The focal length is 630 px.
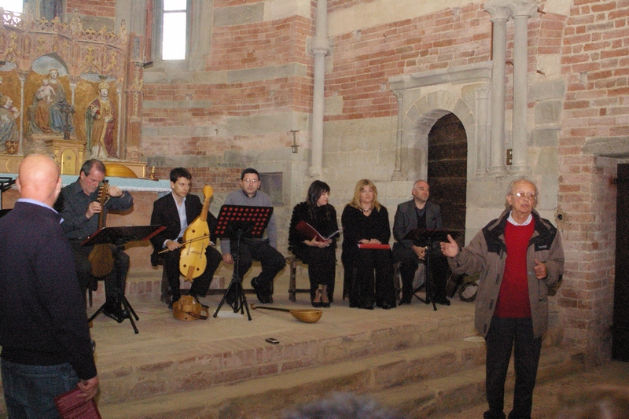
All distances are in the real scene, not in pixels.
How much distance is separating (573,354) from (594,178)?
6.82 feet

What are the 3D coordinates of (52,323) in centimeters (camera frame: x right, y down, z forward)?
(-109, 48, 262)

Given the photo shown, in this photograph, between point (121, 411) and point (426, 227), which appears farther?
point (426, 227)

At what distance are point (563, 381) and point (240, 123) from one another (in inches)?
265

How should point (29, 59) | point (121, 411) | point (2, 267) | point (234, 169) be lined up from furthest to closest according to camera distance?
point (234, 169), point (29, 59), point (121, 411), point (2, 267)

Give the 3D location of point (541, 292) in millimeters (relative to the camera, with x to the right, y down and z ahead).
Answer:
(1592, 579, 4398)

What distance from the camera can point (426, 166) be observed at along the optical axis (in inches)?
376

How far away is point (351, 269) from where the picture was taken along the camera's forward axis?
7242 mm

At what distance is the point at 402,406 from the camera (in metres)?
5.19

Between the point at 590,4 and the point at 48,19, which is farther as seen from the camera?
the point at 48,19

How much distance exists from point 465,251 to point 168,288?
358 centimetres

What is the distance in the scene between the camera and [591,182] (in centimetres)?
741

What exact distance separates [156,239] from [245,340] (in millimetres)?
1719

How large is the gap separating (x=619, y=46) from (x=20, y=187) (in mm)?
6775

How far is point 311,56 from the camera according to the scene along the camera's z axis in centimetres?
1062

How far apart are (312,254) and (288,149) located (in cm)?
375

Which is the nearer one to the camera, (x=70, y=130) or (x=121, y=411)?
(x=121, y=411)

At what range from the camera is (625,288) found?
25.4ft

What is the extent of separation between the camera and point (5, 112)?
894 centimetres

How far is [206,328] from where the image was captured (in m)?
5.73

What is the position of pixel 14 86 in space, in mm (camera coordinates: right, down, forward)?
(-4333, -1783, 9055)

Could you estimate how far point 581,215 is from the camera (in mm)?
7449

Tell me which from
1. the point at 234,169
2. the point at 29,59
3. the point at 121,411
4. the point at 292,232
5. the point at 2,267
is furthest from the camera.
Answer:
the point at 234,169
